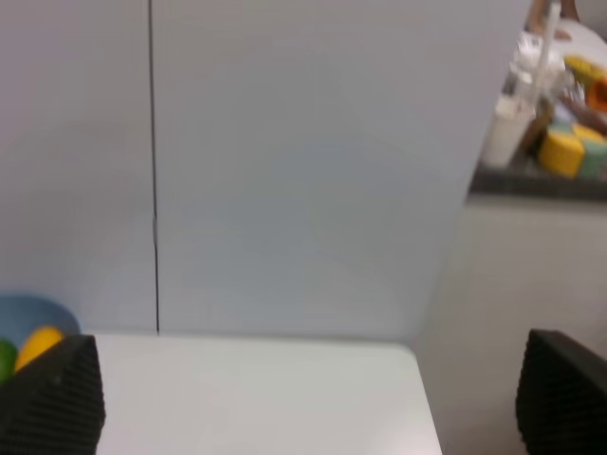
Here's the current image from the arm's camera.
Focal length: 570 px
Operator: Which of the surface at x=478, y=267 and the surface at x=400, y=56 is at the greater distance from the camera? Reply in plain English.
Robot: That would be the surface at x=478, y=267.
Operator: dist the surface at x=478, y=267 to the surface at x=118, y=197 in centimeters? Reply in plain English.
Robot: It comes to 51.3 cm.
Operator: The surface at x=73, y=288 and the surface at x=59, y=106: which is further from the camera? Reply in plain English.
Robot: That's the surface at x=73, y=288.
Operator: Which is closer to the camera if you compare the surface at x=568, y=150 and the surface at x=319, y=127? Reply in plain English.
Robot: The surface at x=319, y=127 is closest.
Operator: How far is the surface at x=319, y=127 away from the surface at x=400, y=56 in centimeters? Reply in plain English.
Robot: 11.3 cm
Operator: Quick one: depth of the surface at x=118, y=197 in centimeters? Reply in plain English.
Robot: The camera is 68.3 cm from the surface at x=118, y=197.
